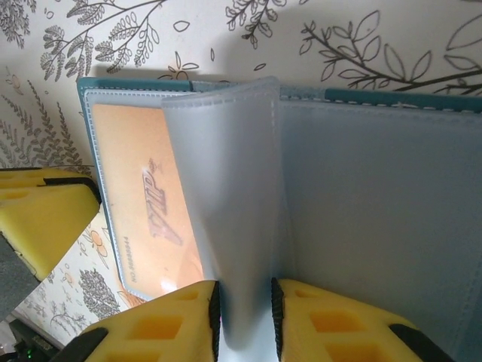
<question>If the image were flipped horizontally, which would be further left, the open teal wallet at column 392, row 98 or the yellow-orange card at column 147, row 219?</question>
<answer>the open teal wallet</answer>
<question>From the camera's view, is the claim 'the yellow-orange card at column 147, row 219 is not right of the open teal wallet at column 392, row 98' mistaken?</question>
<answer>no</answer>
